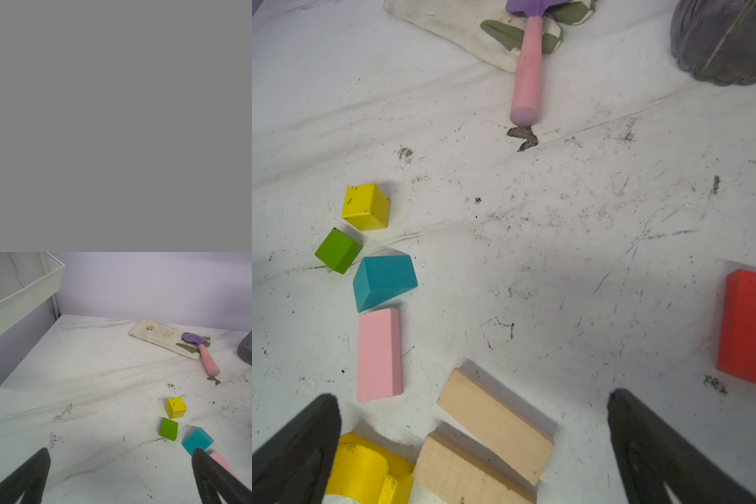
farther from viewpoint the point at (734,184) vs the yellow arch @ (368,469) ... point at (734,184)
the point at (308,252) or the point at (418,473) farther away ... point at (308,252)
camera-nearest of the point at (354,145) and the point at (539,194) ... point at (539,194)
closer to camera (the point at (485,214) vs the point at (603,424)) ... point at (603,424)
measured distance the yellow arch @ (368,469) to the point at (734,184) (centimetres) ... 32.2
